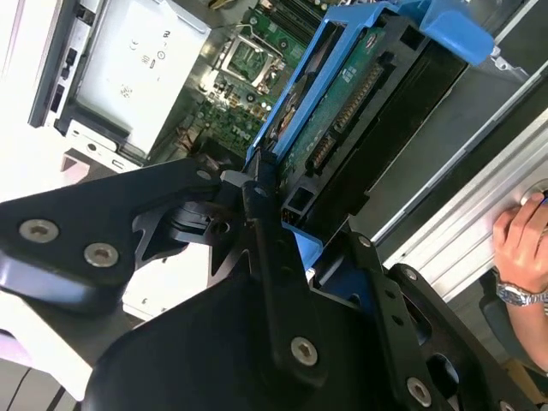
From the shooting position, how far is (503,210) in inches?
20.25

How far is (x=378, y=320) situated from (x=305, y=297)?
2.1 centimetres

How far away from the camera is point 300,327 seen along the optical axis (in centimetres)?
7.1

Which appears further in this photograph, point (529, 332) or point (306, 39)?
point (529, 332)

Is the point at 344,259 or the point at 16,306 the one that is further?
the point at 344,259

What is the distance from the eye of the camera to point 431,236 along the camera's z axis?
545 millimetres

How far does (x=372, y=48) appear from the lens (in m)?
0.113

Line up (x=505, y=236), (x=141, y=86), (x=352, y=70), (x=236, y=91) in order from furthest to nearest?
1. (x=505, y=236)
2. (x=236, y=91)
3. (x=141, y=86)
4. (x=352, y=70)

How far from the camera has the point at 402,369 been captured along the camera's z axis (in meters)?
0.073

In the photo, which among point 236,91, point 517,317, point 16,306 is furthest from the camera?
point 517,317

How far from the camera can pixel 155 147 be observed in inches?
13.26

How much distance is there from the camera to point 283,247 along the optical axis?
9.3cm

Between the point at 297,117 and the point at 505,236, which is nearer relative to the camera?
the point at 297,117

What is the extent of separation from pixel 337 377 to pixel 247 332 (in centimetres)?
2.1

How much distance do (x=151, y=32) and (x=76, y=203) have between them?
0.243 m

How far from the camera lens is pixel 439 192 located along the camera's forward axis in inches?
12.32

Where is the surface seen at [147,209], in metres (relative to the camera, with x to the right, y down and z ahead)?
(-0.033, 0.002, 0.091)

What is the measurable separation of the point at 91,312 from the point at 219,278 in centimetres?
4.3

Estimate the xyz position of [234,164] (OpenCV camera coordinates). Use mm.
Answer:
(-46, -45, 403)

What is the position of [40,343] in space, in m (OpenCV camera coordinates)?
(-0.045, 0.027, 0.065)

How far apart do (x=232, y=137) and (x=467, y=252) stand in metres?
0.427

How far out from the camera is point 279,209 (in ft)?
0.392

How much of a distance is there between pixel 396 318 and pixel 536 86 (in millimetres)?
281
